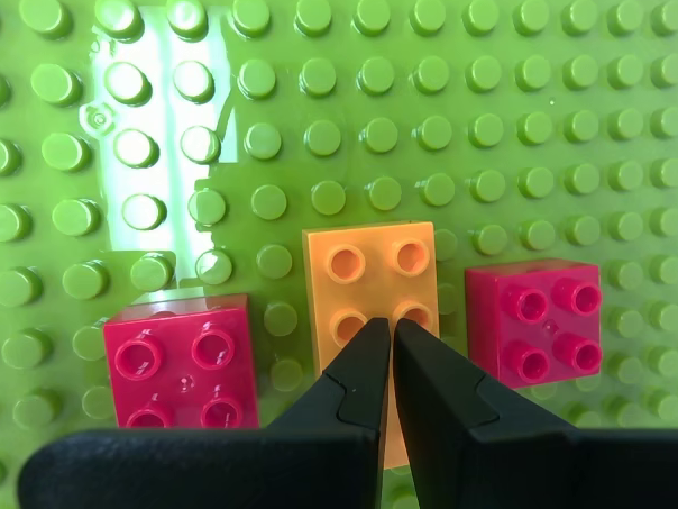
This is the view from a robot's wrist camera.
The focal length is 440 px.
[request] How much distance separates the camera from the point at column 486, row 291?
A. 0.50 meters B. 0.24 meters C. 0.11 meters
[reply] C
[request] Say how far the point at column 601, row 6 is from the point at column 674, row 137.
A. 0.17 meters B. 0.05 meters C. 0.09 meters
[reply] B
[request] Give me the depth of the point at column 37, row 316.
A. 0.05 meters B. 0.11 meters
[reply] B
